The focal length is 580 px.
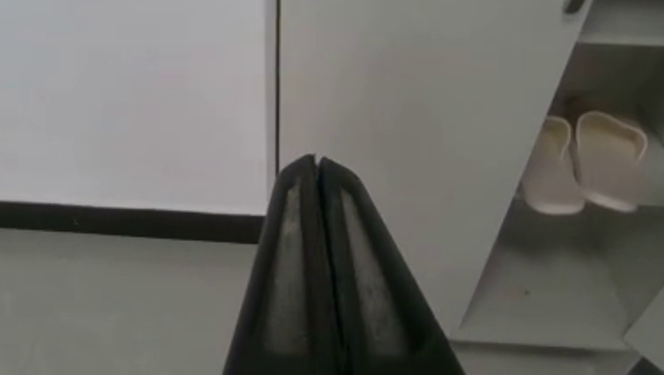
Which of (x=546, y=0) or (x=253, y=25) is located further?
(x=253, y=25)

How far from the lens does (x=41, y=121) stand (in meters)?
0.89

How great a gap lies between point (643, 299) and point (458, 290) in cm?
26.1

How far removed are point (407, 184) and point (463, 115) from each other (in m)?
0.10

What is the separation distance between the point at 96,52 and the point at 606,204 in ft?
2.29

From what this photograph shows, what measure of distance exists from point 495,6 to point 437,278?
35.4 centimetres

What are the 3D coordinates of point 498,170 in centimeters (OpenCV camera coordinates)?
(16.6, -1.6, 60.7)

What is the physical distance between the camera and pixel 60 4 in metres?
0.76

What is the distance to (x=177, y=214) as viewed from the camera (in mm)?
1027

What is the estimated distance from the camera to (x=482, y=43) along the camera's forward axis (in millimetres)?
504

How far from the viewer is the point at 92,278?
39.24 inches

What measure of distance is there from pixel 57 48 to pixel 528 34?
641 mm

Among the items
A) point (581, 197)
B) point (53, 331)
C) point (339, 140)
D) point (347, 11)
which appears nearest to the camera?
point (347, 11)

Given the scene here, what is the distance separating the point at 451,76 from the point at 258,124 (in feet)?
1.43

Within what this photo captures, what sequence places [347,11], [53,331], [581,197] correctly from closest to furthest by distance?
1. [347,11]
2. [581,197]
3. [53,331]

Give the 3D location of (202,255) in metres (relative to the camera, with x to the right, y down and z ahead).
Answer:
(-0.242, 0.126, 1.052)

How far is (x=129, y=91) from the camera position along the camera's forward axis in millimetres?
857

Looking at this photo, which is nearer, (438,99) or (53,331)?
(438,99)

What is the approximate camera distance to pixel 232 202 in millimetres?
1019

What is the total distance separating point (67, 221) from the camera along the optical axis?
1.04 meters

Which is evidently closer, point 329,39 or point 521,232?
point 329,39

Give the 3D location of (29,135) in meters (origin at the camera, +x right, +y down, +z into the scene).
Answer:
(-0.500, -0.087, 0.910)

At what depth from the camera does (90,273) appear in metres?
1.00
